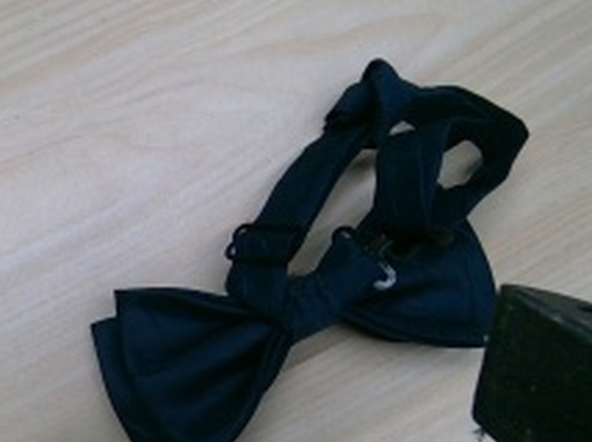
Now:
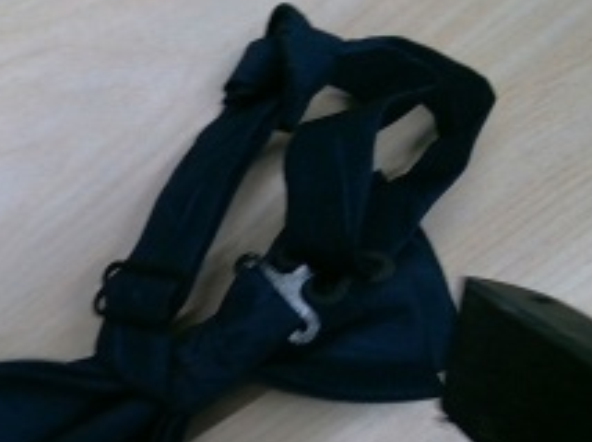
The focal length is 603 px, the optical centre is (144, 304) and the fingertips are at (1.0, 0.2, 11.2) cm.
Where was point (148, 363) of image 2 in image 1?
[269, 291]
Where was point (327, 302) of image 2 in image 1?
[403, 259]
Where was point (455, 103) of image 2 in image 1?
[497, 140]
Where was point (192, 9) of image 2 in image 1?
[304, 64]
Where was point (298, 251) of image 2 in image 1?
[382, 226]
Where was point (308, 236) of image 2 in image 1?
[391, 211]
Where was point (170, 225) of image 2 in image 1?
[287, 200]
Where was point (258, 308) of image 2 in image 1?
[351, 262]
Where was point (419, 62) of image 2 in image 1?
[474, 106]
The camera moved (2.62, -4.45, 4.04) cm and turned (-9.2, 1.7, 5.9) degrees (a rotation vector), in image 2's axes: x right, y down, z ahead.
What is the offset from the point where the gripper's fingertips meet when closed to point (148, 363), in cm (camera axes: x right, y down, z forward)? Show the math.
Match in image 1: (269, 291)
Lens distortion: small
Without the rotation = (269, 291) rotated by (9.2, -1.7, -5.9) degrees = (245, 181)
Disparity in y = 181 − 363 = -182 px
Pixels from centre = 181 − 304 = -123 px
Depth = (focal length × move down − pixels from centre × move ahead) / disparity = (603 × (-4.45) − (-123) × 4.04) / (-182) = (-2683.35 − (-496.92)) / (-182) = -2186.43 / (-182) = 12.0 cm
Right of the camera = (x − centre x) × depth / focal length = (148 − 144) × 12.0 / 603 = 0.1 cm
Down from the camera = (y − centre y) × depth / focal length = (363 − 304) × 12.0 / 603 = 1.2 cm
From the fingertips = (right, down, depth) − fingertips = (0.1, 1.2, 12.0) − (1.0, 0.2, 11.2) = (-0.9, 1.0, 0.8) cm
Between the fingers? maybe
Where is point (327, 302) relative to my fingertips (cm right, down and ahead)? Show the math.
Match in image 1: (403, 259)
Lens distortion: small
Without the rotation = (403, 259) rotated by (9.2, -1.7, -5.9) degrees = (378, 135)
Disparity in y = 135 − 302 = -167 px
Pixels from centre = 135 − 304 = -169 px
Depth = (focal length × move down − pixels from centre × move ahead) / disparity = (603 × (-4.45) − (-169) × 4.04) / (-167) = (-2683.35 − (-682.76)) / (-167) = -2000.59 / (-167) = 12.0 cm
Right of the camera = (x − centre x) × depth / focal length = (327 − 144) × 12.0 / 603 = 3.6 cm
Down from the camera = (y − centre y) × depth / focal length = (302 − 304) × 12.0 / 603 = 0.0 cm
From the fingertips = (right, down, depth) − fingertips = (3.6, 0.0, 12.0) − (1.0, 0.2, 11.2) = (2.6, -0.2, 0.8) cm
Between the fingers? maybe
